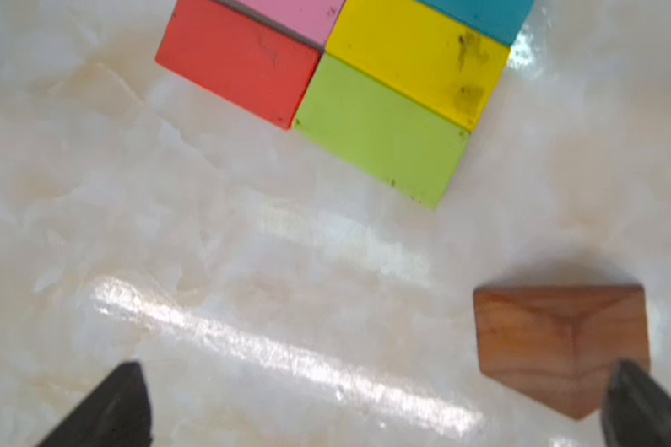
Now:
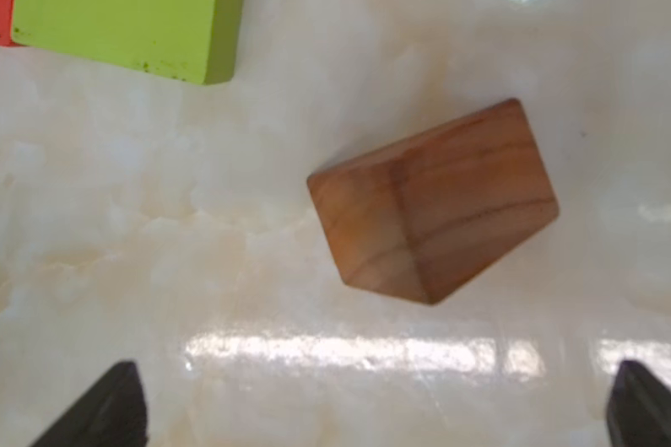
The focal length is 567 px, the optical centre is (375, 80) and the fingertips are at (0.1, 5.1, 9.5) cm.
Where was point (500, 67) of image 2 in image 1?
[635, 261]
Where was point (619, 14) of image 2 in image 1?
out of view
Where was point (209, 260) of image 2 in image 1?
[379, 323]
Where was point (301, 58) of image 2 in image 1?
[494, 206]
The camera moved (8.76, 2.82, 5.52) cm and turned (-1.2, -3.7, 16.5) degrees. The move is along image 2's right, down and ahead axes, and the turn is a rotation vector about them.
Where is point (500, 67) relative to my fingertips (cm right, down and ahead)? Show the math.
Same point in image 1: (635, 261)
Lens distortion: small
With the camera's turn undone = (635, 261) rotated by (1.2, 3.7, -16.5) degrees = (720, 165)
Shift in x = 720 − 500 = 220 px
Pixels from centre = 720 − 375 = 345 px
Depth = (focal length × move right − pixels from centre × move ahead) / shift = (567 × 8.76 − 345 × 5.52) / 220 = (4966.92 − 1904.4) / 220 = 3062.52 / 220 = 13.9 cm
Right of the camera = (x − centre x) × depth / focal length = (500 − 375) × 13.9 / 567 = 3.1 cm
Down from the camera = (y − centre y) × depth / focal length = (67 − 80) × 13.9 / 567 = -0.3 cm
From the fingertips = (right, down, depth) − fingertips = (3.1, -0.3, 13.9) − (0.1, 5.1, 9.5) = (3.0, -5.4, 4.4) cm
If I closed now, would that point be between the fingertips? no
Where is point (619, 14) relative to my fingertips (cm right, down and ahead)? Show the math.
Same point in image 1: out of view, so can't triangulate
Depth by eye ≈ 13.5 cm
Right of the camera = (x − centre x) × depth / focal length = (619 − 375) × 13.5 / 567 = 5.8 cm
Down from the camera = (y − centre y) × depth / focal length = (14 − 80) × 13.5 / 567 = -1.6 cm
From the fingertips = (right, down, depth) − fingertips = (5.8, -1.6, 13.5) − (0.1, 5.1, 9.5) = (5.7, -6.7, 4.0) cm
If I closed now, would that point be between the fingertips? no
